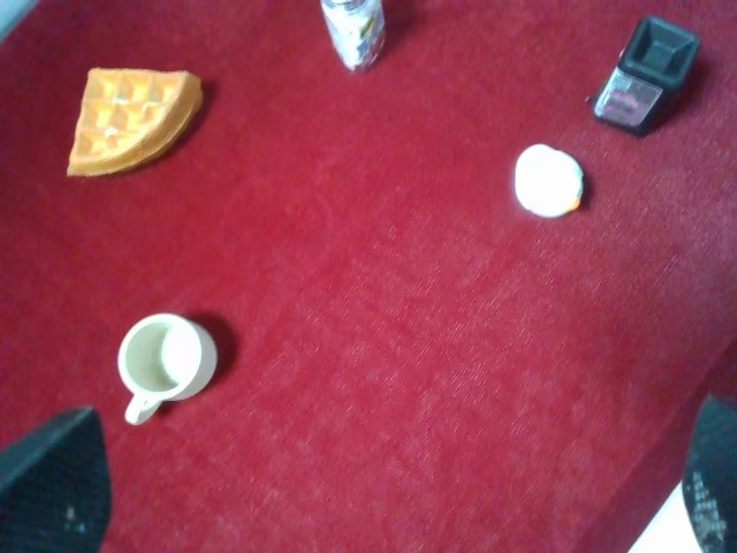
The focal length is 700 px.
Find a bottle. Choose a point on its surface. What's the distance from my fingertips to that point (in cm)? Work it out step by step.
Where the fingertips would meet: pixel (393, 450), depth ≈ 12.4 cm
Bottle: pixel (354, 22), depth ≈ 46.2 cm
Ahead = object depth - fingertip depth = 46.2 - 12.4 = 33.8 cm
Right of the fingertips ≈ -1.7 cm
Down from the fingertips ≈ -20.0 cm
Distance = √(ahead² + right² + down²) = √(33.8² + (-1.7)² + (-20.0)²) = 39.3 cm
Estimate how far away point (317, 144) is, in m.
0.515
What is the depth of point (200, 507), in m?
0.477
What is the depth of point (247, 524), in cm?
47.2
